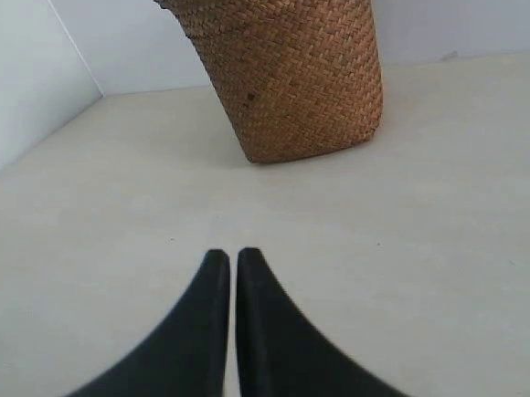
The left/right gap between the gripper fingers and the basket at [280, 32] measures 2.0 in right.
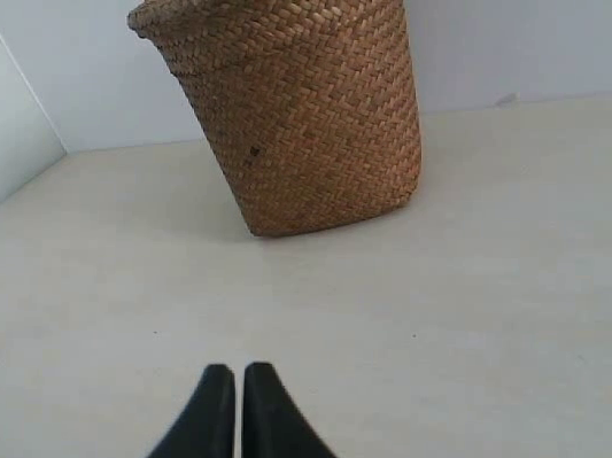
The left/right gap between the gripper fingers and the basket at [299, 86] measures 2.0 in right.
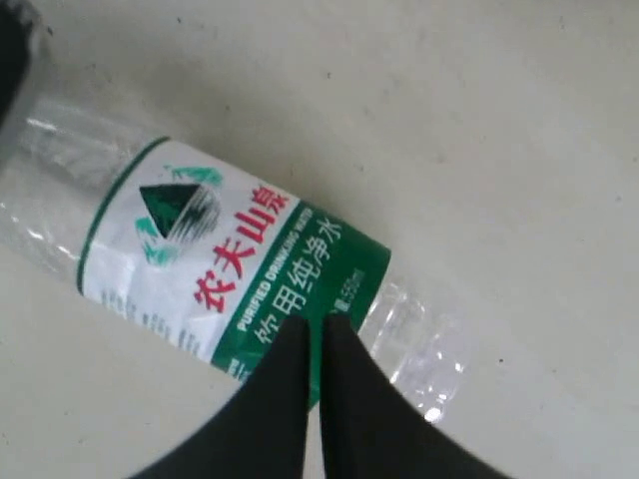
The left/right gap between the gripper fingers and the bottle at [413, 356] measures 1.7 in right.
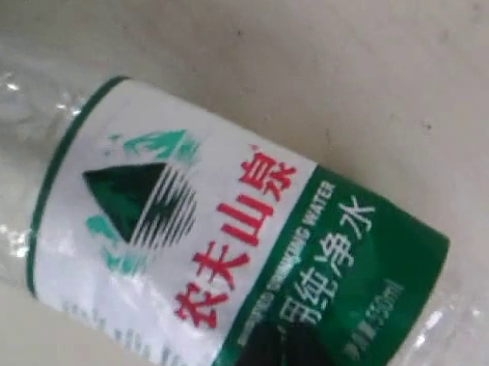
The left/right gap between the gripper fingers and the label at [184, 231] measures 0.9 in left.
